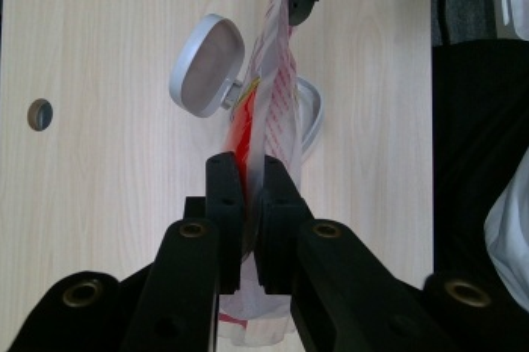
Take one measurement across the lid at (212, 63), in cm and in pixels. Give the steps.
Real size ≈ 7.3 cm
Opposite edges: (189, 110), (233, 23)
Size in the image = √((233 − 189)² + (110 − 23)²) = 97 px
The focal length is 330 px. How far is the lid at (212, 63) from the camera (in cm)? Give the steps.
Distance from the camera = focal length × real size ÷ size in the image = 330 × 7.3 ÷ 97 = 24.8 cm
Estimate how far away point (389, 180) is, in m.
0.349
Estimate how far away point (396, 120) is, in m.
0.349
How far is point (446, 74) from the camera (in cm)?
41.4
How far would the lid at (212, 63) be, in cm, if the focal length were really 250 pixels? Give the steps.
Distance from the camera = focal length × real size ÷ size in the image = 250 × 7.3 ÷ 97 = 18.8 cm
